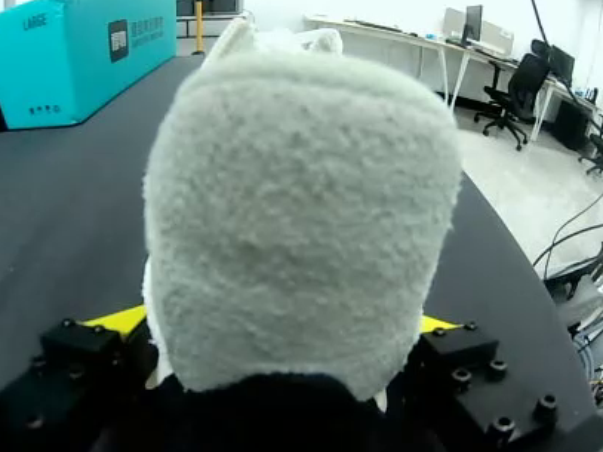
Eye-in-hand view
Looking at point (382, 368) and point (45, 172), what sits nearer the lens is point (382, 368).
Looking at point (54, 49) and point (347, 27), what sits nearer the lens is point (54, 49).
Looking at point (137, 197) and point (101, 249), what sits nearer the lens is point (101, 249).
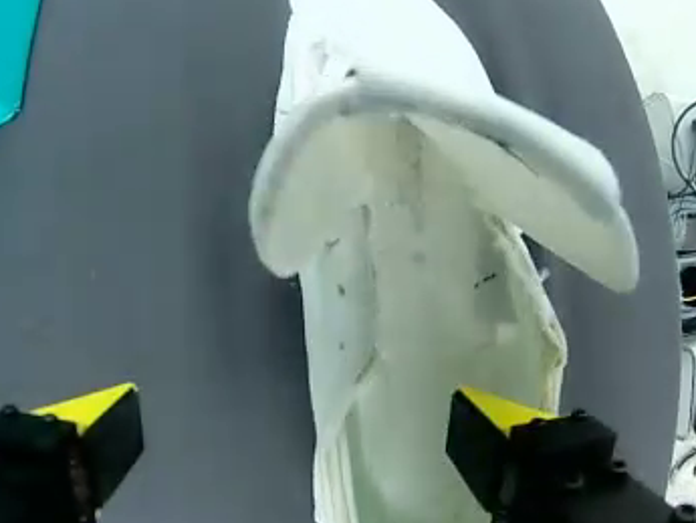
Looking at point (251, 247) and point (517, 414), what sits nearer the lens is point (517, 414).
